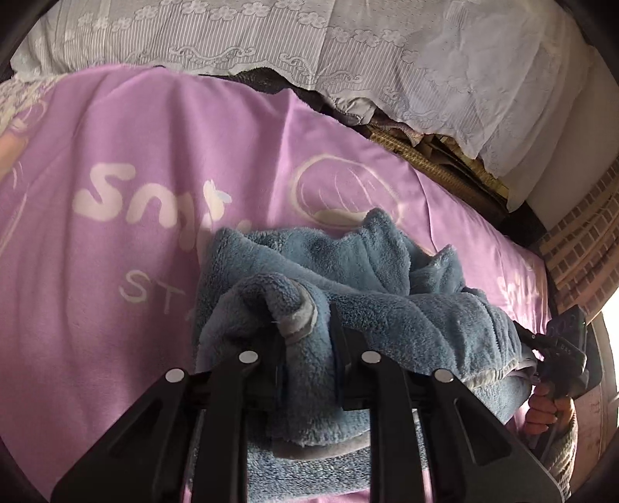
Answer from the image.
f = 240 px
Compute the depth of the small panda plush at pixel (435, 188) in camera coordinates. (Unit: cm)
The camera can't see the small panda plush from here.
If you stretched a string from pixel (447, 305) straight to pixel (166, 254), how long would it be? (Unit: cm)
Roughly 18.2 centimeters.
